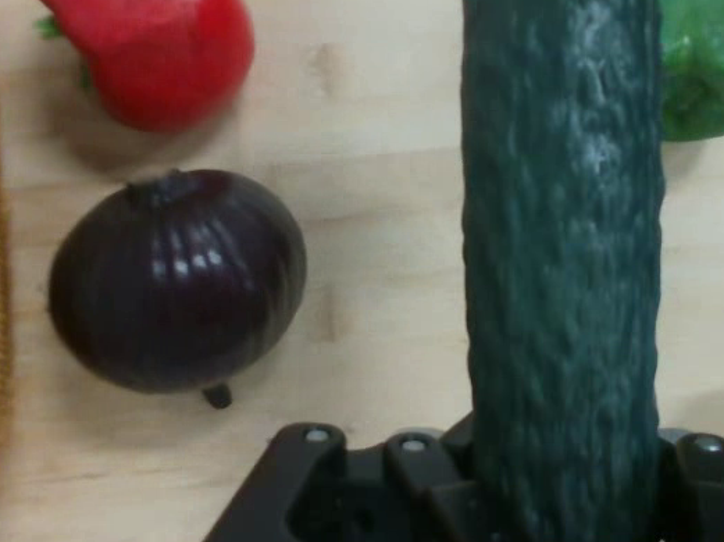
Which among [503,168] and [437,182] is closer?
[503,168]

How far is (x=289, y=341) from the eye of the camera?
0.323 m

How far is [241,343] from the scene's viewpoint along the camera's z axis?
0.867 ft

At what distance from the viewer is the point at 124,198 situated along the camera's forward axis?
0.268 meters

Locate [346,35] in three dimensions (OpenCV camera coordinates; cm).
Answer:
(-0.6, -9.6, 34.2)

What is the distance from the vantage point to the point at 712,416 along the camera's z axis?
0.314m

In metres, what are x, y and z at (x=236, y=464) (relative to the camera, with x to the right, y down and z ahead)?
(-0.047, 0.073, 0.317)

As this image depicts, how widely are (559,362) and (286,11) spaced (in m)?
0.260

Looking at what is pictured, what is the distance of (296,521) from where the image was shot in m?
0.119

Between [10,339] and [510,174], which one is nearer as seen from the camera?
[510,174]

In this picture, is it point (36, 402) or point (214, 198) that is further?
point (36, 402)

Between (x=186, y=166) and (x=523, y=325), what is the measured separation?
9.31 inches

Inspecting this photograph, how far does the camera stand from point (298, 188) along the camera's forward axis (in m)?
0.332

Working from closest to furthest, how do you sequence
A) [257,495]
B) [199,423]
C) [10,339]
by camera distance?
[257,495], [10,339], [199,423]

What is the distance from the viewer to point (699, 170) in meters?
0.329

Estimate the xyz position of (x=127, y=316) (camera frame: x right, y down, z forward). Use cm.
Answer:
(-6.9, 1.3, 25.0)

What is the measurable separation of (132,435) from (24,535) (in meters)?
0.051

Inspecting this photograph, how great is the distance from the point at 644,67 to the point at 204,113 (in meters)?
0.215

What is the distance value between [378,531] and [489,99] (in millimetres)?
71

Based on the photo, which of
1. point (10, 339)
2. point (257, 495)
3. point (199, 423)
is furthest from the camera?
point (199, 423)

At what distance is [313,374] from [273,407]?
0.019 metres

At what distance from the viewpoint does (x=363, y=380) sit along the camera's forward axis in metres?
0.320

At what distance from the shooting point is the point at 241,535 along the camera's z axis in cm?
11.1
